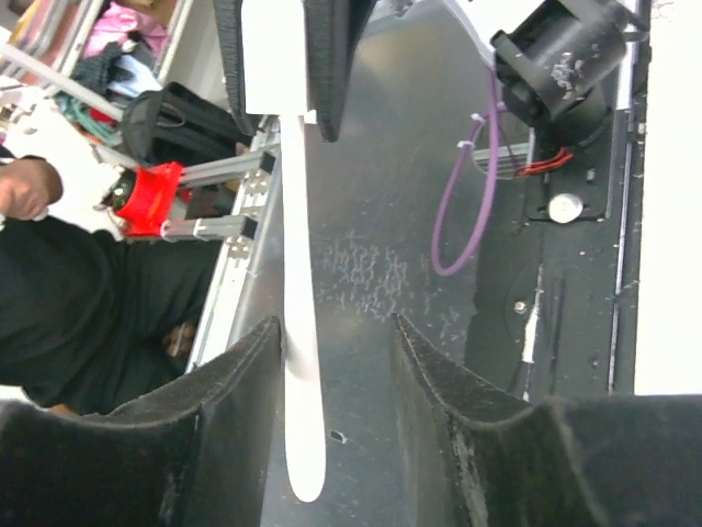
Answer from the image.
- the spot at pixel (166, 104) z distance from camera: 149.1 centimeters
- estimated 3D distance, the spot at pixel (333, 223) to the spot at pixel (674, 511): 56.8 centimeters
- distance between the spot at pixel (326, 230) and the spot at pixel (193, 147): 120.6 centimeters
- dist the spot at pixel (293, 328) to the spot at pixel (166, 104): 160.9 centimeters
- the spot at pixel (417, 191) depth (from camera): 51.6 centimeters
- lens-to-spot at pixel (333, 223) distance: 58.9 centimeters
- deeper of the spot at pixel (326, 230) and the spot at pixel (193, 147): the spot at pixel (193, 147)
